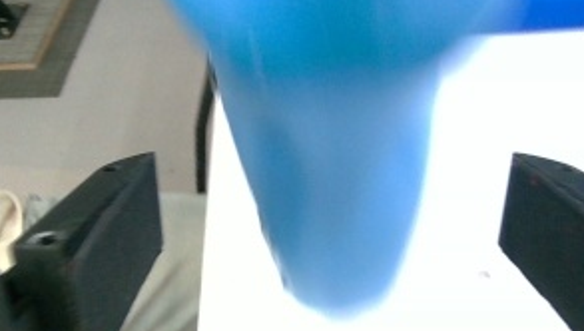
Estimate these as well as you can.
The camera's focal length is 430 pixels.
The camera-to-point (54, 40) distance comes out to one hundred thirty-nine centimetres.
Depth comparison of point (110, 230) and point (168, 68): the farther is point (168, 68).
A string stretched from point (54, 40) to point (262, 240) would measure one hundred forty-three centimetres.
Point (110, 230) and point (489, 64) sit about thirty-three centimetres from each other.
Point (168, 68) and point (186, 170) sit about thirty-seven centimetres from each other.
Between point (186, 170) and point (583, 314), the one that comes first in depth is point (583, 314).
